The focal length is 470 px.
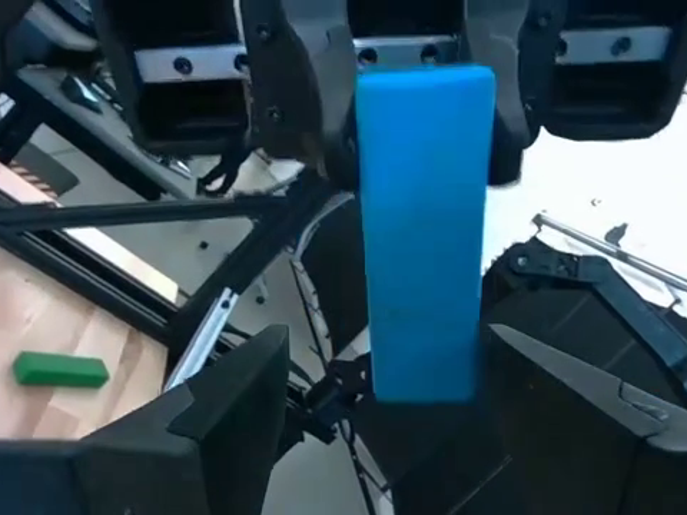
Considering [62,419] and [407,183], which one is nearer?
[407,183]

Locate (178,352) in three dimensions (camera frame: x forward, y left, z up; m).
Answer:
(0.561, 0.200, -0.116)

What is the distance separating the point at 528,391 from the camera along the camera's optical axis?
0.084 metres

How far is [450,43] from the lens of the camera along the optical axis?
14.7 centimetres

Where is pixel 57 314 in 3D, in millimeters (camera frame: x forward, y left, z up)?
(471, 291, -58)

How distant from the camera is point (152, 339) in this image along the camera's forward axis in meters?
0.566

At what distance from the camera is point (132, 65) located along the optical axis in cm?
14.9

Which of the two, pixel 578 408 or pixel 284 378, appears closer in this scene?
pixel 578 408

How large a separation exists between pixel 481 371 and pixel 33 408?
0.388 meters

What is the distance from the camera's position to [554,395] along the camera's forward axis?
7.6cm

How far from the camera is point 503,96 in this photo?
9.7 centimetres

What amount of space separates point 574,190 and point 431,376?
16.602ft

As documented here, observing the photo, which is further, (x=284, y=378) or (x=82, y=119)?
(x=82, y=119)

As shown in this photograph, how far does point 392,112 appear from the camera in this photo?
0.269ft

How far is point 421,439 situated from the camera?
111.34 inches

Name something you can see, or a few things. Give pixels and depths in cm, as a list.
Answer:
- bar [424,228]: 9.0 cm

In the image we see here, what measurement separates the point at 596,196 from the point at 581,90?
192.22 inches

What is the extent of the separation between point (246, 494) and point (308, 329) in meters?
4.170
